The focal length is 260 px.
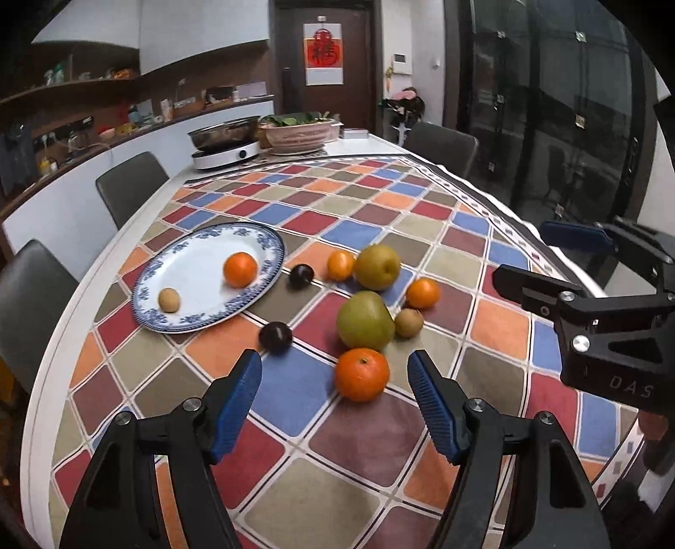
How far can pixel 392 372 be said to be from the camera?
20.2cm

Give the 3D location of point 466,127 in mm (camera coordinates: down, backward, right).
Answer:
(-1199, -1497, 989)

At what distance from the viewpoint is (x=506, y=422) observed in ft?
0.214

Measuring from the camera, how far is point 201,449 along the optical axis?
0.189 ft

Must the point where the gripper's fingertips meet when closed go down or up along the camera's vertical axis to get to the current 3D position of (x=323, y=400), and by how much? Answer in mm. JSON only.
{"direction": "down", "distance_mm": 52}

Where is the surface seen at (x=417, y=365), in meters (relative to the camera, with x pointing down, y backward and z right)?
(0.033, -0.103, 0.035)

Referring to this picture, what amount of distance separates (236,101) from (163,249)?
192.8 cm

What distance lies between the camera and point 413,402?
0.180m

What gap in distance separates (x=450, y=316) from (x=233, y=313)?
0.708 ft

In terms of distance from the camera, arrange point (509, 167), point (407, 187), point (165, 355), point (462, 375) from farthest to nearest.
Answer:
point (509, 167)
point (407, 187)
point (165, 355)
point (462, 375)

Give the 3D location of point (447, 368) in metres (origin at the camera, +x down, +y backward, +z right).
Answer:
(0.069, -0.201, 0.097)

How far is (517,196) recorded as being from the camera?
1.187 metres

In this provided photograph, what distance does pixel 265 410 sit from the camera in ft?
0.587

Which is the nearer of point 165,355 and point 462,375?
point 462,375

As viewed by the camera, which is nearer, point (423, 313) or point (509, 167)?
point (423, 313)

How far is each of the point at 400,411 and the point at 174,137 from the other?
7.116 feet

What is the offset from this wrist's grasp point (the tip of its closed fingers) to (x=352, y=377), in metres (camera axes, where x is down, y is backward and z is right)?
(0.027, -0.039, 0.013)

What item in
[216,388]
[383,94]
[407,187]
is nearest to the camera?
[216,388]

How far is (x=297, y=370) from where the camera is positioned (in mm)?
207

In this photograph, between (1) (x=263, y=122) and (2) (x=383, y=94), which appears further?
(2) (x=383, y=94)

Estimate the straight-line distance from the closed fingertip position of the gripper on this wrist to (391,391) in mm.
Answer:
87

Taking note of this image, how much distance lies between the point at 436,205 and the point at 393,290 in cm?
26.3

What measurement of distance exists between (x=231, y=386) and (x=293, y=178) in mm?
569

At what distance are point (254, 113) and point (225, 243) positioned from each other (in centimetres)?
175.4

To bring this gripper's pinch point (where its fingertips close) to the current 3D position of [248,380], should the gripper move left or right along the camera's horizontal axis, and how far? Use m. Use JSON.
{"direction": "left", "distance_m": 0.036}

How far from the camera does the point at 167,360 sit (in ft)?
0.689

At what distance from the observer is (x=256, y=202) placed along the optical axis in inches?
18.51
